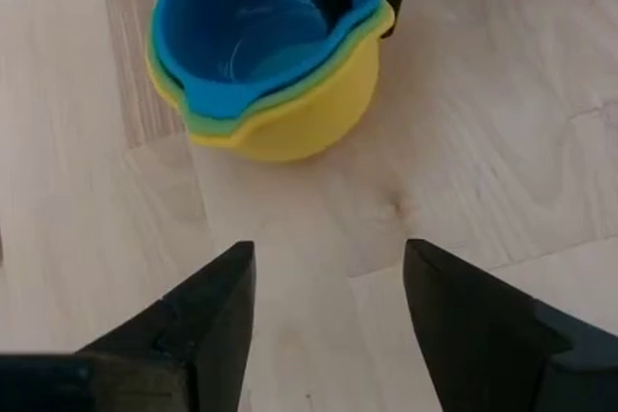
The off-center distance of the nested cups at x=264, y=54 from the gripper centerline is 0.02 m left.
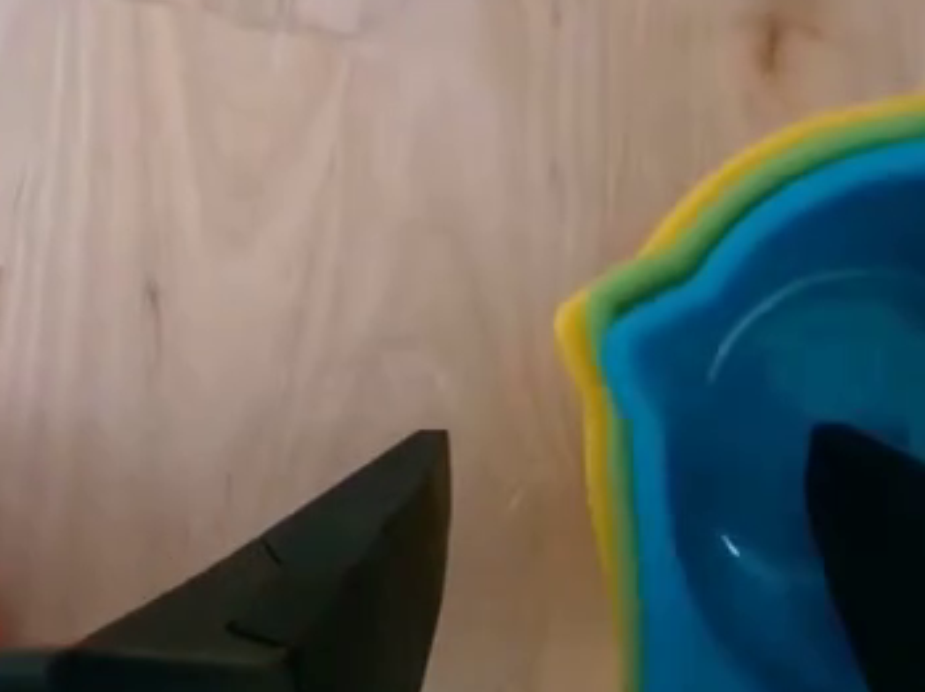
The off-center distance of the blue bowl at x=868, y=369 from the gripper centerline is 0.03 m right.
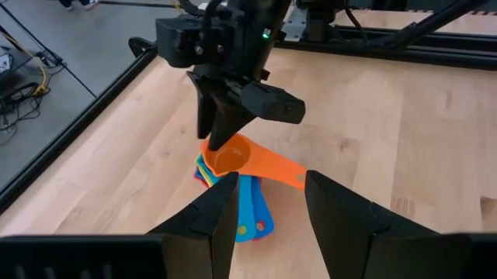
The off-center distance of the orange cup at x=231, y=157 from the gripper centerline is 0.03 m left.
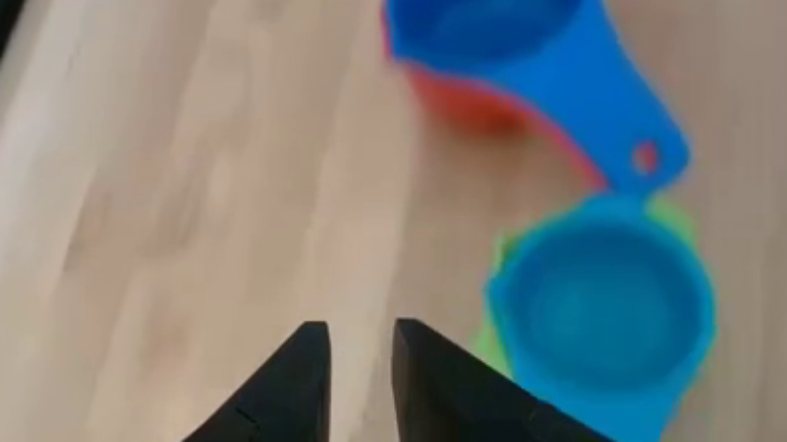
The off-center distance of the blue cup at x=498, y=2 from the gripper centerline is 0.07 m right.
